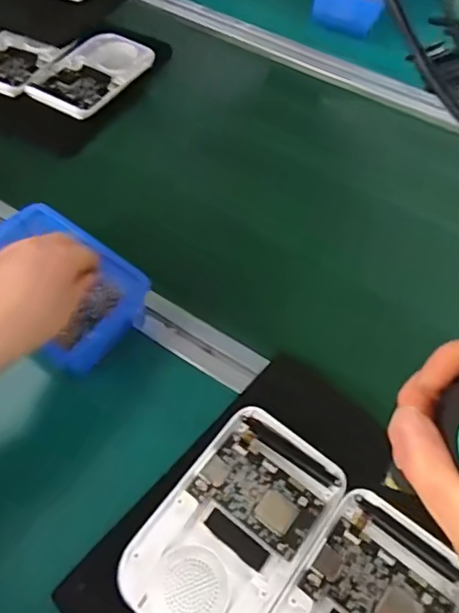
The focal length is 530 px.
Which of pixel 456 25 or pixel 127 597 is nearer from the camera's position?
pixel 127 597

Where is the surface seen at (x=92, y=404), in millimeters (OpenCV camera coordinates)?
(-115, 81, 443)

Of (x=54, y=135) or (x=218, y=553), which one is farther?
(x=54, y=135)

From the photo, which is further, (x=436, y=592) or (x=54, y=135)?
(x=54, y=135)

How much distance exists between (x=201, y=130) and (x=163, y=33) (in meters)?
0.157

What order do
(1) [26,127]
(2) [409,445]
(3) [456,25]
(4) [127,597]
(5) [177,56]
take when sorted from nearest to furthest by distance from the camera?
1. (2) [409,445]
2. (4) [127,597]
3. (1) [26,127]
4. (5) [177,56]
5. (3) [456,25]

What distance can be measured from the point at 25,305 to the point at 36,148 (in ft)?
0.991

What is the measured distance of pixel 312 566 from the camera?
0.365 m

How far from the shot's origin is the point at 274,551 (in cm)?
37.2

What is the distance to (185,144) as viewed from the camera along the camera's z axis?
598mm

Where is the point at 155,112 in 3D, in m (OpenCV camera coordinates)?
(-0.088, -0.232, 0.619)

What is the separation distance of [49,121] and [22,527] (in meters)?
0.435

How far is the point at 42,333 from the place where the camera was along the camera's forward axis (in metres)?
0.382

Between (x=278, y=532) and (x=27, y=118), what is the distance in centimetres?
51.2

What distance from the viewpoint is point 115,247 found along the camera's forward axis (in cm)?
58.2

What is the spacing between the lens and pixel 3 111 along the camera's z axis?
0.603 metres

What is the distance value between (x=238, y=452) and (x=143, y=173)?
1.111ft

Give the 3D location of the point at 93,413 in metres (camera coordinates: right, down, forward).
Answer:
(-0.113, 0.088, 0.441)

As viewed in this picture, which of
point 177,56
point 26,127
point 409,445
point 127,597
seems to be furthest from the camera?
point 177,56

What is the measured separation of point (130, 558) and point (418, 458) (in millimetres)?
234

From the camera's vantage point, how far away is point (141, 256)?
1.918 ft

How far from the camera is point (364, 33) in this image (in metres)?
0.740

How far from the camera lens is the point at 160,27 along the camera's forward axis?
64.6cm
